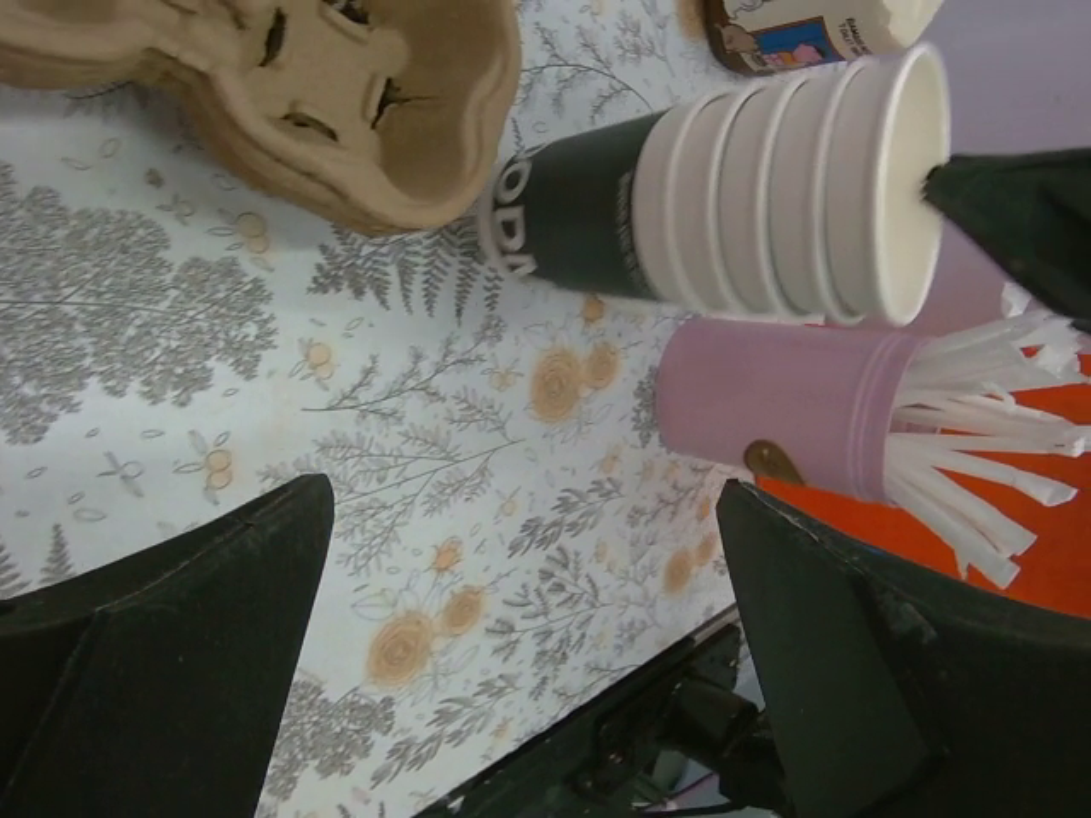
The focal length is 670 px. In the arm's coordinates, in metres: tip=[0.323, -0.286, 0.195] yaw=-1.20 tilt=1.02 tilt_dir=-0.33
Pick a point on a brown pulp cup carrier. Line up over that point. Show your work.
Brown pulp cup carrier: at (358, 109)
Going straight down, the gripper lands at: (216, 408)
Error right in the image ≈ 0.045 m
Error up in the image ≈ 0.115 m
Image right, in the arm's axes = (cos(yaw), sin(yaw)) = (cos(-1.20), sin(-1.20)) = (0.362, -0.932)
Image up, in the arm's axes = (-sin(yaw), cos(yaw)) = (0.932, 0.362)
Move = error right × image right + error up × image up = 0.045 × (0.362, -0.932) + 0.115 × (0.932, 0.362) = (0.123, 0.000) m
New position = tip + move = (0.323, -0.286) + (0.123, 0.000) = (0.446, -0.286) m
Length of the move = √(0.123² + 0.000²) = 0.123 m
Lined up before the move (within 0.02 m)? 0.123 ≥ 0.02, so no
